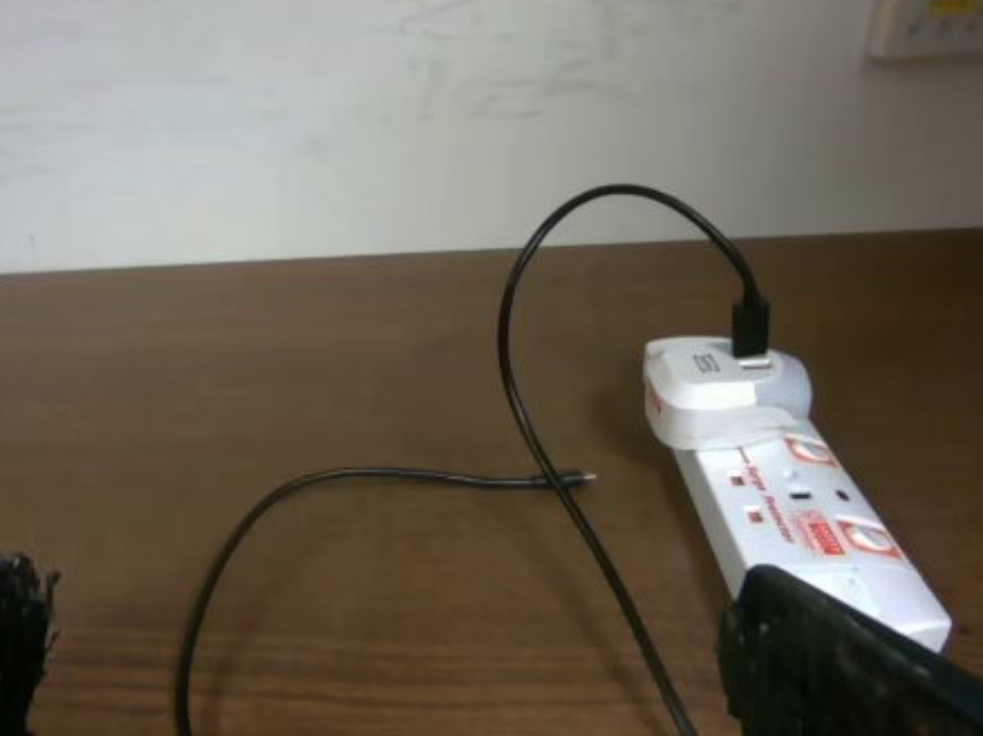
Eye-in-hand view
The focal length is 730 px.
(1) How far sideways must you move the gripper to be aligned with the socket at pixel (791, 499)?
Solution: 166 mm to the right
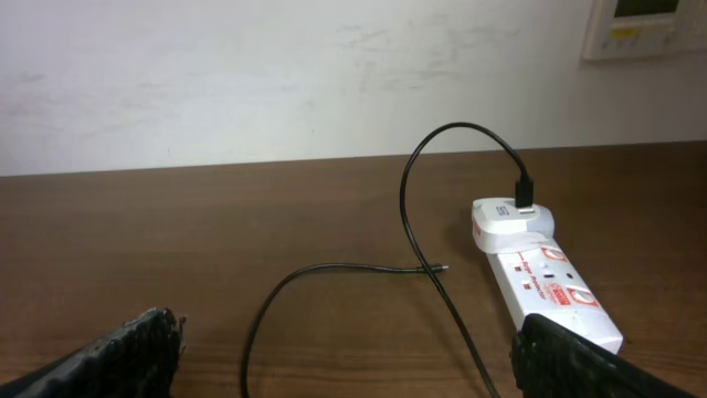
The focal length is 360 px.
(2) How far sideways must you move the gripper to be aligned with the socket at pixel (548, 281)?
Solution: 166 mm to the right
